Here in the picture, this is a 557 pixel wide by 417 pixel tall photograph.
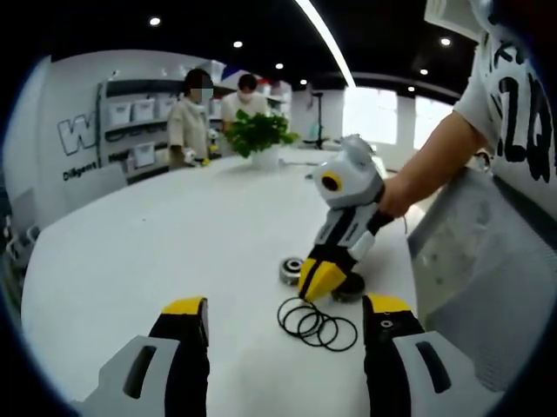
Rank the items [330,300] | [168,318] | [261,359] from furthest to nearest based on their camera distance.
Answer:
1. [330,300]
2. [261,359]
3. [168,318]

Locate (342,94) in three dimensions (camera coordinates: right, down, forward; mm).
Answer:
(1683, -3377, 4257)

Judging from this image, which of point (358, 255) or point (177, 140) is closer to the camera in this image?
point (358, 255)

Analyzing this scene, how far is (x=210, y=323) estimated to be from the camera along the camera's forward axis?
0.551 feet

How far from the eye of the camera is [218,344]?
145mm

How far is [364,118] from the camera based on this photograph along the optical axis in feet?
13.900

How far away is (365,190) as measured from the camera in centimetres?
19.9

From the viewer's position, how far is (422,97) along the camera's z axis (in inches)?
126.57

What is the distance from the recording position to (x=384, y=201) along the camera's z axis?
21.9 cm

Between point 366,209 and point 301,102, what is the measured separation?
5.197 metres

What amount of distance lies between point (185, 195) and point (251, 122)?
0.482 metres

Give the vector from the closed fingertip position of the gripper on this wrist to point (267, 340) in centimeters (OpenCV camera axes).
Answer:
(-1.9, 7.1, 3.9)

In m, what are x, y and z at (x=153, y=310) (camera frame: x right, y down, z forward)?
(-0.163, 0.123, 0.166)

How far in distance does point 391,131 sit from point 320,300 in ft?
17.450

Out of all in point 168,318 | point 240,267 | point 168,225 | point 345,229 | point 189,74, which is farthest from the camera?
point 189,74

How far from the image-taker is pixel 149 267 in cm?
23.9

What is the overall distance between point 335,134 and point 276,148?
4541 mm

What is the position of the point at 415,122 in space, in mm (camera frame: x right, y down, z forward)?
(3596, -2458, 3616)

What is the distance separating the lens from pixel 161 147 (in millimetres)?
2199

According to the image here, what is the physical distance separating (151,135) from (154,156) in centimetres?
48.3

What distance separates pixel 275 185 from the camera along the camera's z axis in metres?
0.635

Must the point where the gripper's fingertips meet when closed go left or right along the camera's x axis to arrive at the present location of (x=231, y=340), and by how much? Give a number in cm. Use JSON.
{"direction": "left", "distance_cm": 5.6}

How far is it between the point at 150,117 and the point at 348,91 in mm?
4872

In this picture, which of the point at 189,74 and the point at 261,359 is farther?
the point at 189,74

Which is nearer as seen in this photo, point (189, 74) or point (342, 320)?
point (342, 320)

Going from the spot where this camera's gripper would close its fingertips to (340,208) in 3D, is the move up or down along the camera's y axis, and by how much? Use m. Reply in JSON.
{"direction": "up", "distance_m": 0.066}

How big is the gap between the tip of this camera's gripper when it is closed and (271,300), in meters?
0.103
